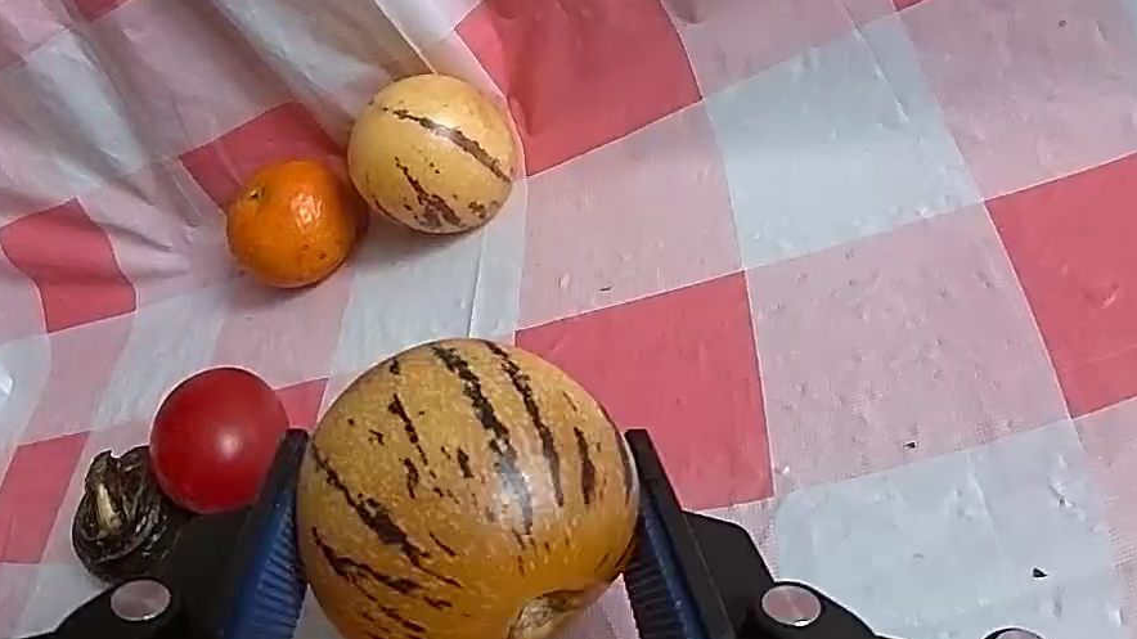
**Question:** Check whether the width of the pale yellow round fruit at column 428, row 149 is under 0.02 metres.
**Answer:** No

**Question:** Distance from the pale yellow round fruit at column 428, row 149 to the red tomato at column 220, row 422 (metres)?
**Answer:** 0.088

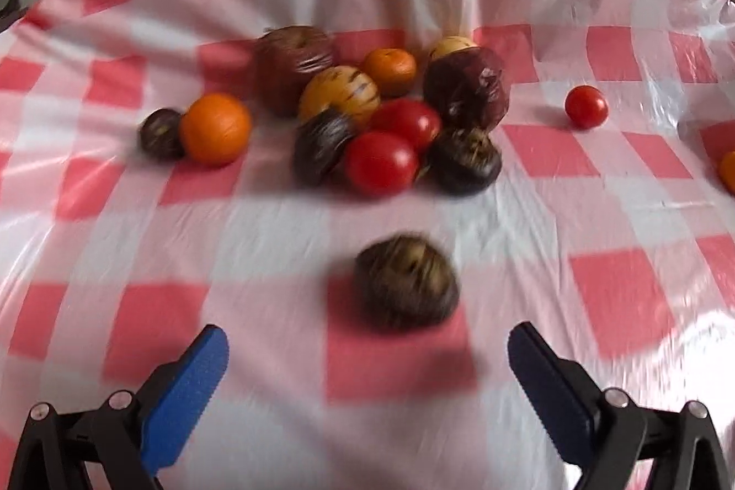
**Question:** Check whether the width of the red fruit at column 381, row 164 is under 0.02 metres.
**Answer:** No

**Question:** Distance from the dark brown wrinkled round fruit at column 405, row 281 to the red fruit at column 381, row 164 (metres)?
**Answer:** 0.063

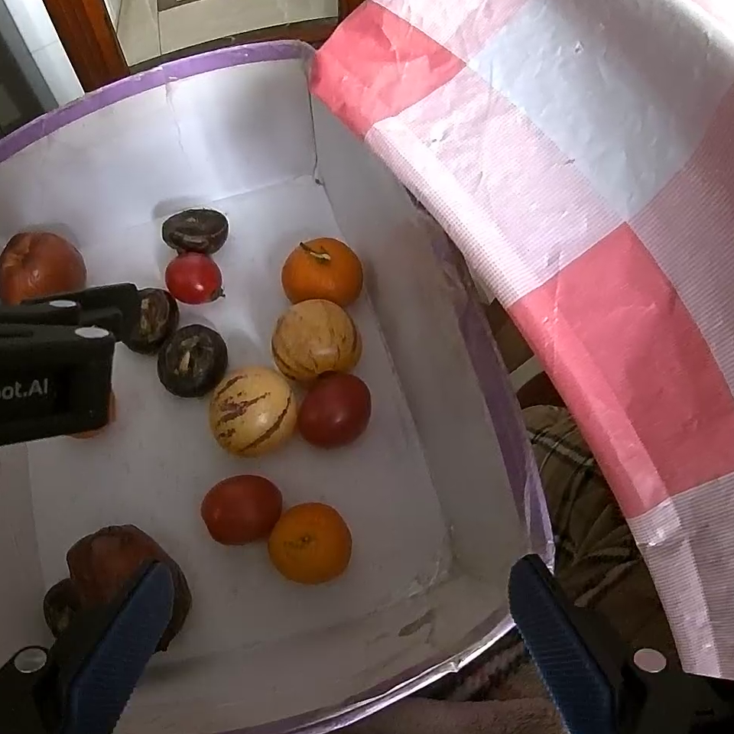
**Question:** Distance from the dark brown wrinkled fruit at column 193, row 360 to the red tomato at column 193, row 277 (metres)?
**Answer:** 0.056

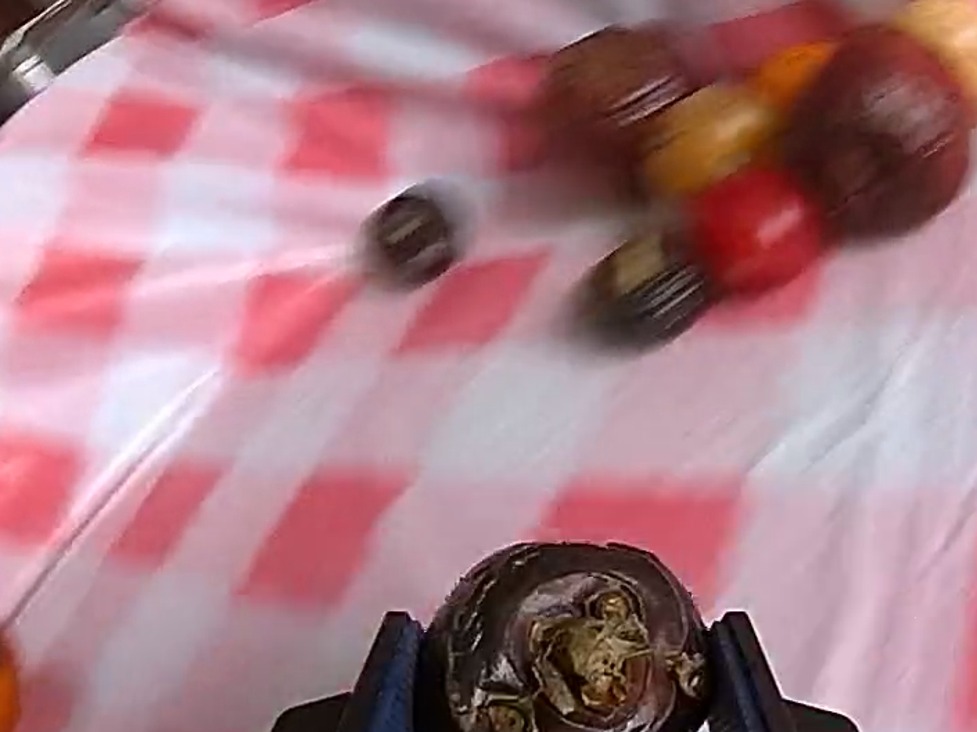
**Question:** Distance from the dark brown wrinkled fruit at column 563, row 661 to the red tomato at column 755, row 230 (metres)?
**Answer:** 0.160

